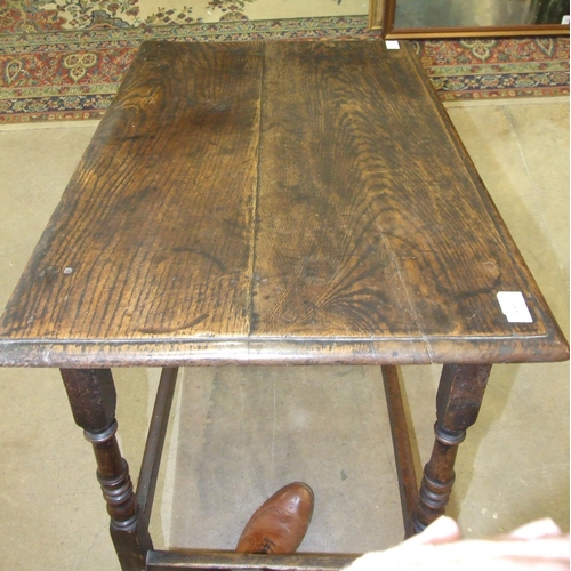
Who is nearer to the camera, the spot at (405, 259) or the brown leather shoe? The spot at (405, 259)
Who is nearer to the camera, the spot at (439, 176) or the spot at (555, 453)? The spot at (439, 176)
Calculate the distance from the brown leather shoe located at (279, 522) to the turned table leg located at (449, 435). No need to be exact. 0.4 m
